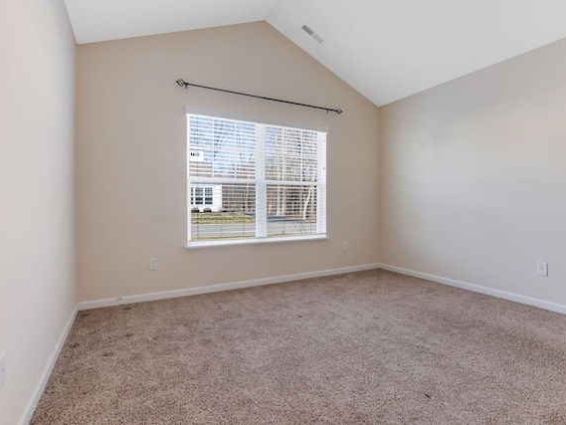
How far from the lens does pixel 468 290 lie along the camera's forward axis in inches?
138

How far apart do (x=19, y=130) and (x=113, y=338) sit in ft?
5.20

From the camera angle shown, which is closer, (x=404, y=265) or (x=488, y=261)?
(x=488, y=261)

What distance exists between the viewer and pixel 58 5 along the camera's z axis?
86.6 inches

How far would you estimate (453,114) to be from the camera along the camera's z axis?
366 cm

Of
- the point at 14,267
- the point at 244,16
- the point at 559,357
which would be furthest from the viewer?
the point at 244,16

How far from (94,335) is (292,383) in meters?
1.63

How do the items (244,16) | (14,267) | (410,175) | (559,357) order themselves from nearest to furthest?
1. (14,267)
2. (559,357)
3. (244,16)
4. (410,175)

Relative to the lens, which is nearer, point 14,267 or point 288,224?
point 14,267

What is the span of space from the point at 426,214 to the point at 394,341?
2.29 meters

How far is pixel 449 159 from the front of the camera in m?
3.74

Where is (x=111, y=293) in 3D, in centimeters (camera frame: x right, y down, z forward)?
(-169, 80, 312)

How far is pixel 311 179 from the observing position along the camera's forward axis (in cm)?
429

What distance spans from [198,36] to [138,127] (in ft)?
4.10

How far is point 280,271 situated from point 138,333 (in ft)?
6.20

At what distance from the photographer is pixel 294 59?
4.06m

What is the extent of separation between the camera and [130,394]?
1.66 meters

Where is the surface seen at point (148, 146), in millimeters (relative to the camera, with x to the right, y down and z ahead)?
(-1383, -678, 3251)

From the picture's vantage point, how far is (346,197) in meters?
4.45

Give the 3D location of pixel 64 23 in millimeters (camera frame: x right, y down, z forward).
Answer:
(-1658, -1435, 2413)

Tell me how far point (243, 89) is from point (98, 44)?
1.47m

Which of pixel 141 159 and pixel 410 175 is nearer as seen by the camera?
pixel 141 159

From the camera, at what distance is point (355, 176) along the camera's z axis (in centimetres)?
452
